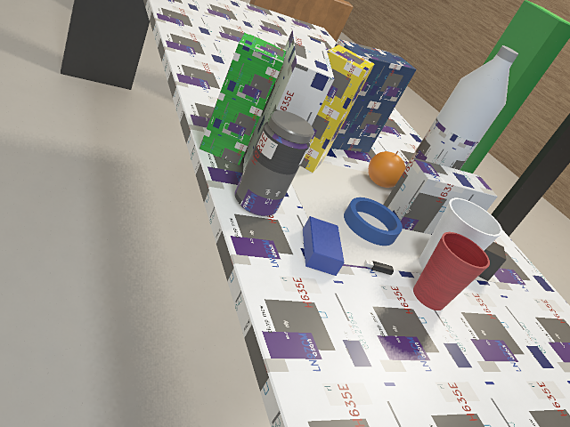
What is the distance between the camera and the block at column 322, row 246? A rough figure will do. 30 in
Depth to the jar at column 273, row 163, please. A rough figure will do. 30 in
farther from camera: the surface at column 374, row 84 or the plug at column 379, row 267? the surface at column 374, row 84
